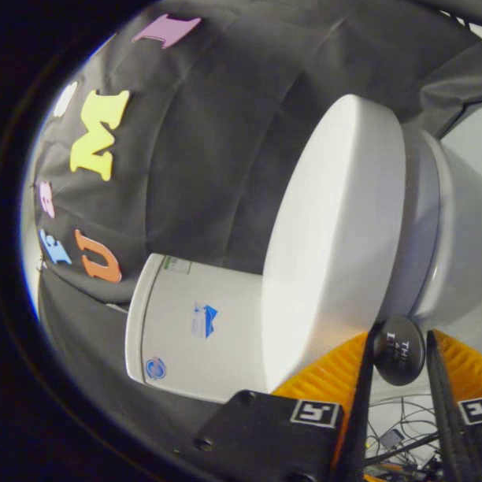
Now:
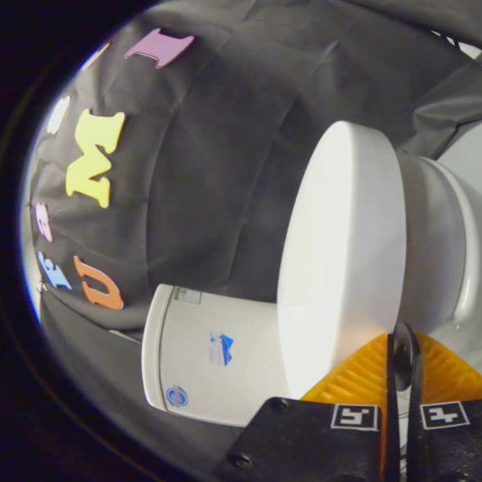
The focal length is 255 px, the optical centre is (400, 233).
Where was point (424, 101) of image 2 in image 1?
[432, 79]
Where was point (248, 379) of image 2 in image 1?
[228, 352]
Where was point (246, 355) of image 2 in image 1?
[229, 327]
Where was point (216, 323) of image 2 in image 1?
[203, 293]
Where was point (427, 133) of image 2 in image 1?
[433, 111]
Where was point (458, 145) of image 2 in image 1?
[465, 124]
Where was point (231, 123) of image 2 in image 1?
[234, 97]
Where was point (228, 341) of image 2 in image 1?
[211, 312]
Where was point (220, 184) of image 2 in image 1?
[221, 157]
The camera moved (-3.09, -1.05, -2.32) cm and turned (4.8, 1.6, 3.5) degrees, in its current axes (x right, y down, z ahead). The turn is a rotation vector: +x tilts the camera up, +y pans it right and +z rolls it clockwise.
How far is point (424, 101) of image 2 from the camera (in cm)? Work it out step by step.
Same point in image 1: (432, 79)
Lens distortion: too large to triangulate
Depth by eye ≈ 76.5 cm
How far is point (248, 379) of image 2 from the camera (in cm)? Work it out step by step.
Same point in image 1: (228, 352)
Lens distortion: too large to triangulate
Depth by eye ≈ 32.3 cm
